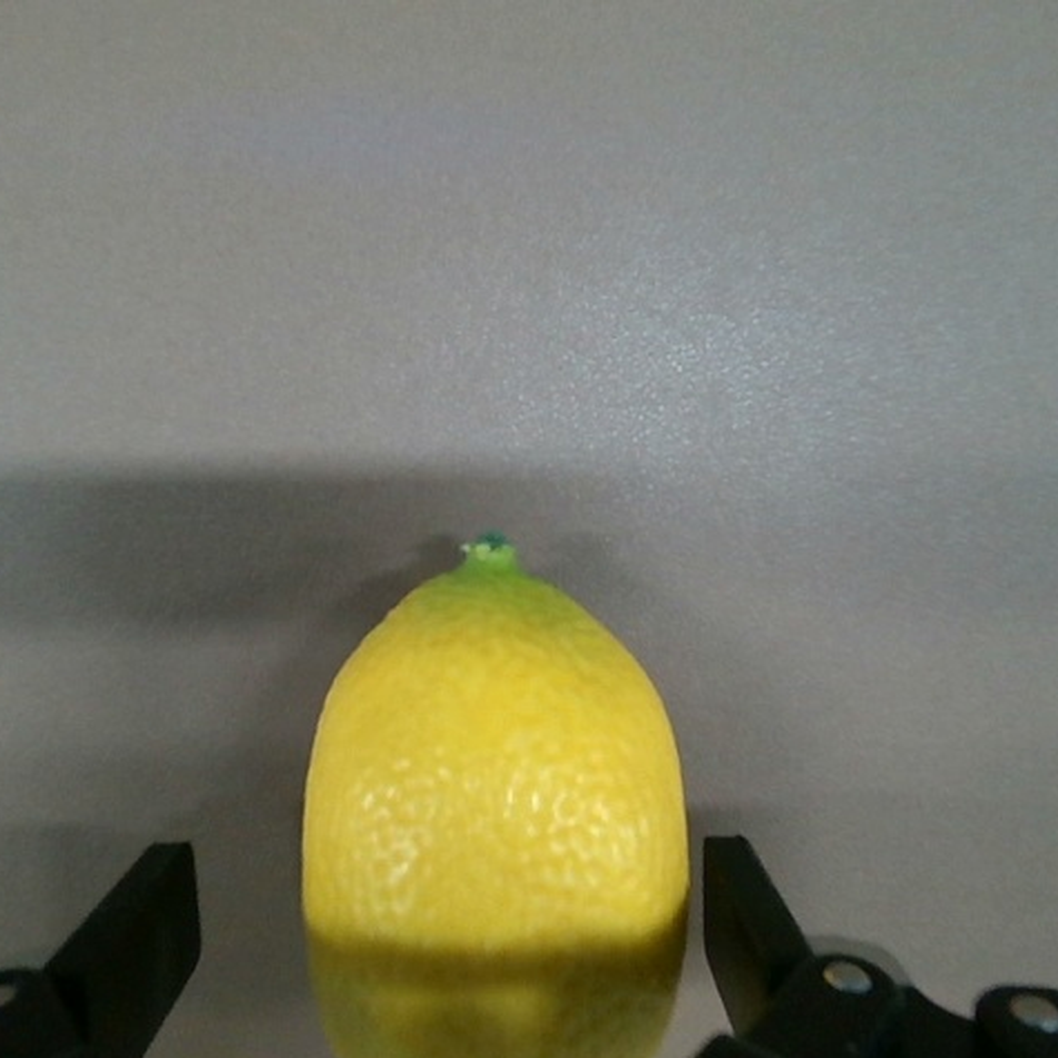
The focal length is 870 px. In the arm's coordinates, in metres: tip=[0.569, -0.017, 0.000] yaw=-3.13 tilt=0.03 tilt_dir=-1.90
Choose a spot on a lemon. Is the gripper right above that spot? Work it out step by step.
Lemon: pixel (495, 791)
Spot straight below the gripper: (451, 851)
Gap right in the image ≈ 0.008 m
Gap up in the image ≈ 0.031 m
Image right, in the arm's axes = (cos(yaw), sin(yaw)) = (cos(-3.13), sin(-3.13)) = (-1.000, -0.012)
Image up, in the arm's axes = (-sin(yaw), cos(yaw)) = (0.012, -1.000)
Move = gap right × image right + gap up × image up = 0.008 × (-1.000, -0.012) + 0.031 × (0.012, -1.000) = (-0.008, -0.031) m
Goal = tip + move = (0.569, -0.017) + (-0.008, -0.031) = (0.561, -0.048) m
Distance to move = √((-0.008)² + (-0.031)²) = 0.032 m
Lined up (within 0.02 m)? 0.032 ≥ 0.02, so no
